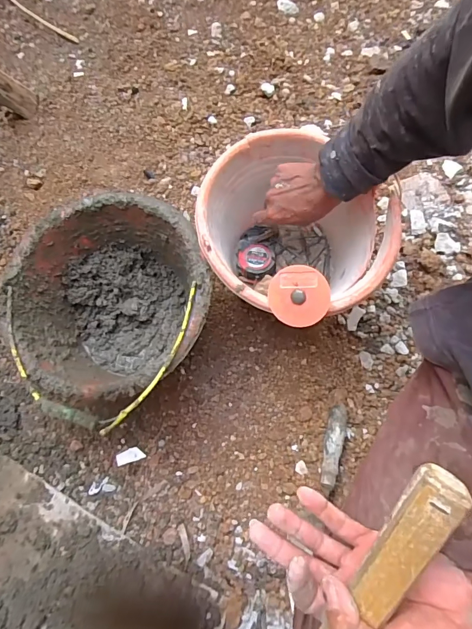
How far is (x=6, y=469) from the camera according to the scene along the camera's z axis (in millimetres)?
652

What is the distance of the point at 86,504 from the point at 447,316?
0.590 meters

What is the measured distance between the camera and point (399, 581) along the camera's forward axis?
288 mm

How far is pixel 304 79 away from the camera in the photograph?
0.830 m

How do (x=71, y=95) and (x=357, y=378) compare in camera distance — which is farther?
(x=71, y=95)

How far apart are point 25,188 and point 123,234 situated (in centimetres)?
31.4

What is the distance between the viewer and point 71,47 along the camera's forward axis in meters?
0.905

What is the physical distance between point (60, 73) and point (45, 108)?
0.327 feet

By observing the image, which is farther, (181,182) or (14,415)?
(181,182)

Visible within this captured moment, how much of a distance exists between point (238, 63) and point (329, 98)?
0.223 metres

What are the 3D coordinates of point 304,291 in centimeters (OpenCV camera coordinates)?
(8.7, -3.1, 49.7)

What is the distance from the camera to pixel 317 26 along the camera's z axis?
87.6 cm

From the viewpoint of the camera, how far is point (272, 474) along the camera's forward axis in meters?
0.647

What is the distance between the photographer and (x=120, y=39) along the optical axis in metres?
0.898

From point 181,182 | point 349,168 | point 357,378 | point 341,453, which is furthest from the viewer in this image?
point 181,182

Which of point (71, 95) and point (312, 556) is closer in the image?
point (312, 556)

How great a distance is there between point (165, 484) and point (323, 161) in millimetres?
542

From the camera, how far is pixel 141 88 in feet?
2.779

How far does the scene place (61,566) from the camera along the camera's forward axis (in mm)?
609

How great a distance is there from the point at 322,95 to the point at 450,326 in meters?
0.649

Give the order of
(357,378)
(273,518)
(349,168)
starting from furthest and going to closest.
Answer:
1. (357,378)
2. (349,168)
3. (273,518)

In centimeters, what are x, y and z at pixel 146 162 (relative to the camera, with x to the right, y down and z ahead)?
(-18.1, -31.2, 79.8)

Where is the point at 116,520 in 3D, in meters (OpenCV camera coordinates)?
(-0.183, 0.315, 0.635)
